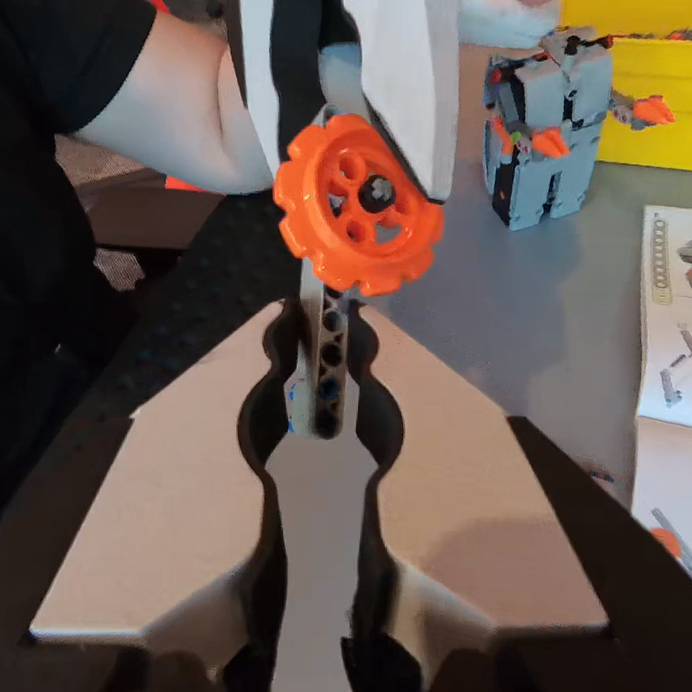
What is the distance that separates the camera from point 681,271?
0.38 metres

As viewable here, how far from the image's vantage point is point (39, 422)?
0.37m

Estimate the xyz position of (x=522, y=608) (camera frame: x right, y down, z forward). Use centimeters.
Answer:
(2.0, 3.0, 6.6)

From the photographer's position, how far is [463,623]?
65mm

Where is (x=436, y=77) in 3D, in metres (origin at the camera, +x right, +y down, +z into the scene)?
(0.018, -0.054, 0.115)

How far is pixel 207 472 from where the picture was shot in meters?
0.08

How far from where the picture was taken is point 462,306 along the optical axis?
0.39 m

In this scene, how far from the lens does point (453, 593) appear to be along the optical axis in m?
0.07

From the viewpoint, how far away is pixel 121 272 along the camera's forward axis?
2.229 ft

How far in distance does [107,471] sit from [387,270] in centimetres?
6.9

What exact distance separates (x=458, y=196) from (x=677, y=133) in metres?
0.16

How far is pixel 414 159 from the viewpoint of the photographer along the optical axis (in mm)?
118

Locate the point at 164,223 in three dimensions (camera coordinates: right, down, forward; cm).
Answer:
(-19.4, -13.0, 60.4)

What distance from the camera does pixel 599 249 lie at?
0.41m
